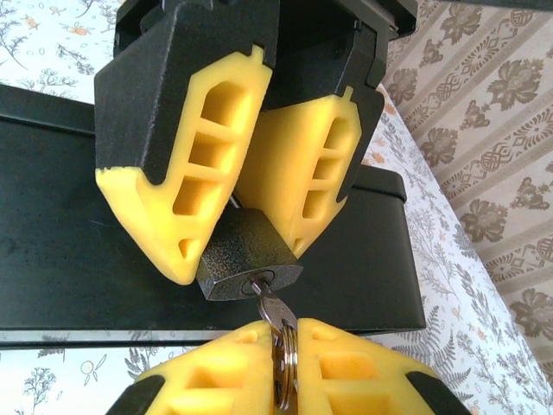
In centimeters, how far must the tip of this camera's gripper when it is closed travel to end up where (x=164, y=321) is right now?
4.4

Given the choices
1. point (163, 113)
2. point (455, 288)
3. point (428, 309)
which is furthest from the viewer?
point (455, 288)

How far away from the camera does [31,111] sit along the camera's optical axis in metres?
0.124

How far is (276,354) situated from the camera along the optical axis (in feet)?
0.260

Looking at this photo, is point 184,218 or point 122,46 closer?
point 184,218

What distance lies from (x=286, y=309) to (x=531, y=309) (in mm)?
505

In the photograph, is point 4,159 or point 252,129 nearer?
point 252,129

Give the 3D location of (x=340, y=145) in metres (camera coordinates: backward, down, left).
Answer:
(-0.110, -0.020, -0.020)

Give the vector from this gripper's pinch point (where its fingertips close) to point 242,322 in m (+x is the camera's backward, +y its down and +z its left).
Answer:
(-0.032, 0.007, 0.015)

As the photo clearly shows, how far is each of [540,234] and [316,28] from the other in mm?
484

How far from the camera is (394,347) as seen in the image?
352 mm

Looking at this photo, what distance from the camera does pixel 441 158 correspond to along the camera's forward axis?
55.7 centimetres

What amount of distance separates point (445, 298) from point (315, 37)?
40.9cm

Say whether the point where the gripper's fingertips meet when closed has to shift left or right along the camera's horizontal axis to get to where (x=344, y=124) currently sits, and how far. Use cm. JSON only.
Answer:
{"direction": "right", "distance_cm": 1.9}

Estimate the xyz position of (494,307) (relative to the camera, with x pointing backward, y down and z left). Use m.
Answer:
(-0.446, 0.134, -0.288)

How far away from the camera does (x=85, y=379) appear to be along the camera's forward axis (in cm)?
23.6

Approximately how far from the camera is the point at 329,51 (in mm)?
97

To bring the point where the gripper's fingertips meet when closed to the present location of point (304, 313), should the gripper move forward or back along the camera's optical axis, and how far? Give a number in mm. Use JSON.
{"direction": "forward", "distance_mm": 48}

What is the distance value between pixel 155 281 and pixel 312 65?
88mm

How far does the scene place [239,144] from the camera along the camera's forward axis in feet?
0.276

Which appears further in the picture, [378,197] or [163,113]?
[378,197]

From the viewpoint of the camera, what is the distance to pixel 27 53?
1.161 feet

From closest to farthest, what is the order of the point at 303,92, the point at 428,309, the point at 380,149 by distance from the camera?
the point at 303,92 → the point at 428,309 → the point at 380,149

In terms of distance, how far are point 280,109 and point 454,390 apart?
1.259ft

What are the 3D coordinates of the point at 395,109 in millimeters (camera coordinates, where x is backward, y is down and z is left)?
(-609, -177, -211)

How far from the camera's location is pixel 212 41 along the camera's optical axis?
0.229ft

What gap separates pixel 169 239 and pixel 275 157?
43 millimetres
